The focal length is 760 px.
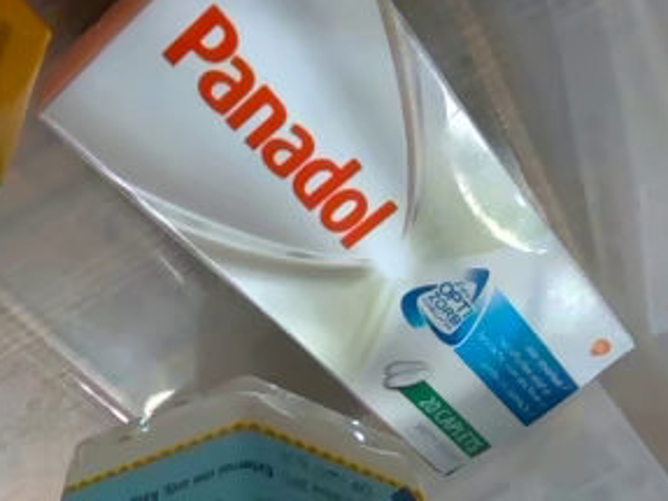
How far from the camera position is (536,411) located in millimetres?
171

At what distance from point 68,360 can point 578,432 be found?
119mm

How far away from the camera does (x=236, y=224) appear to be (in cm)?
13.0

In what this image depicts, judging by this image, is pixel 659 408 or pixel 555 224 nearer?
pixel 555 224

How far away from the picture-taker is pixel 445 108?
13.0cm

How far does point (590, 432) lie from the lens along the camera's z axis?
17.3 cm

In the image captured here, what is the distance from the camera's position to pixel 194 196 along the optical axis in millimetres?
126

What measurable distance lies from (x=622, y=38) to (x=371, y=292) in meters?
0.073

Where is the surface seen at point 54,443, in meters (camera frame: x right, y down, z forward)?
(-0.073, 0.050, 0.187)

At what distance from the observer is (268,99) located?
12.0 cm

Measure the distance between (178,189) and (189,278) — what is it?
1.89 inches

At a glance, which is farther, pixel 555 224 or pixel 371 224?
pixel 555 224

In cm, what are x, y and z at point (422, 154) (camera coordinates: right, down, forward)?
(1.4, -1.6, 13.2)

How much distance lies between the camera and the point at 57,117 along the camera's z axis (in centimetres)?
11.6

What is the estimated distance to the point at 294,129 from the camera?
0.124m

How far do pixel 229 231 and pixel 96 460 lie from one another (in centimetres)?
5.7

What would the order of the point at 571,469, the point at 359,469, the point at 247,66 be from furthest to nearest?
the point at 571,469
the point at 247,66
the point at 359,469

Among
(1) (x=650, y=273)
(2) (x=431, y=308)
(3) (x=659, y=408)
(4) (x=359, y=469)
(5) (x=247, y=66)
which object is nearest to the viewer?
(4) (x=359, y=469)

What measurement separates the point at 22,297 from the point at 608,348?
0.422 ft

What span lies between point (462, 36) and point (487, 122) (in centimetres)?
2.0

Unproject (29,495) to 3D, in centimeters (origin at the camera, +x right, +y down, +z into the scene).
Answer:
(-8.3, 6.7, 19.4)

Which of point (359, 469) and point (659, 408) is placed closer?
point (359, 469)

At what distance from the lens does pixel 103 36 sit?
11.4 cm
